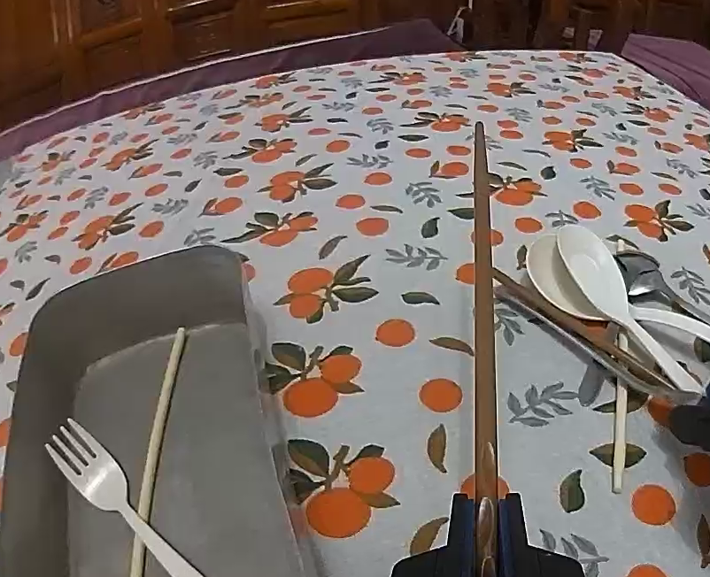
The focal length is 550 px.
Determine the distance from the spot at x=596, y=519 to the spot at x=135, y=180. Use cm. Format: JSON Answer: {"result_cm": 47}
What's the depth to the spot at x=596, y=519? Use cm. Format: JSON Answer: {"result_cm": 20}
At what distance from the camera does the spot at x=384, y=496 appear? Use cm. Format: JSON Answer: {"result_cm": 22}
